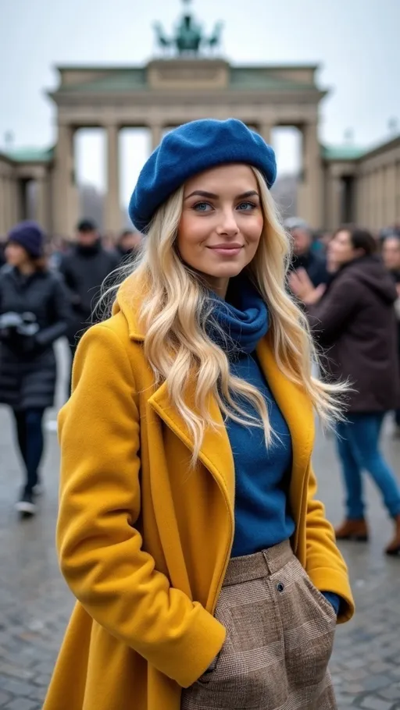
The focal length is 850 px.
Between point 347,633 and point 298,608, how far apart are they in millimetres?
2545

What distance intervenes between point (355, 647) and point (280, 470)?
8.08 feet

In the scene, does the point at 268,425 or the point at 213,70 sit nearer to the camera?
the point at 268,425

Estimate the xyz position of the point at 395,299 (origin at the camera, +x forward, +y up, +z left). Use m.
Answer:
(5.97, 0.39, -1.37)

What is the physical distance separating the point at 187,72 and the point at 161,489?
185 ft

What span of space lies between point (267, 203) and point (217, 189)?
0.19 meters

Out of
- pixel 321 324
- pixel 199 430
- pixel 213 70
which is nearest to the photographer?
pixel 199 430

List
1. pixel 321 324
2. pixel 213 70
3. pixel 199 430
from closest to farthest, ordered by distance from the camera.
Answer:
pixel 199 430 → pixel 321 324 → pixel 213 70

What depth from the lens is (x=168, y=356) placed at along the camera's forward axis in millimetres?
1930

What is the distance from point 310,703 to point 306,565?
0.34 m

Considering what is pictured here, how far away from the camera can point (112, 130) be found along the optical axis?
5559 cm

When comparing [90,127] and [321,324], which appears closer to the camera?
[321,324]

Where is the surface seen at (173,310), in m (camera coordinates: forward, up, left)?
(1.95, 0.10, 0.06)

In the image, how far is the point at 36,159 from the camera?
193ft

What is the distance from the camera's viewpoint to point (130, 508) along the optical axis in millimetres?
1883

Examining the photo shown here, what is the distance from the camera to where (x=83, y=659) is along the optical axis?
2.15 metres

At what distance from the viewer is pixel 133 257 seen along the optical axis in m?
2.84

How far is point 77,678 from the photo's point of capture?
2.15m

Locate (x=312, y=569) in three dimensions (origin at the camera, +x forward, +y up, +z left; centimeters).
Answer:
(222, -56, -29)

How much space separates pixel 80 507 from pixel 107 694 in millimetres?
459

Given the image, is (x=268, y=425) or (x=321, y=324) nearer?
(x=268, y=425)

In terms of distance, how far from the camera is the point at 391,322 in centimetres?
589

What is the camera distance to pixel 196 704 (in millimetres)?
1857
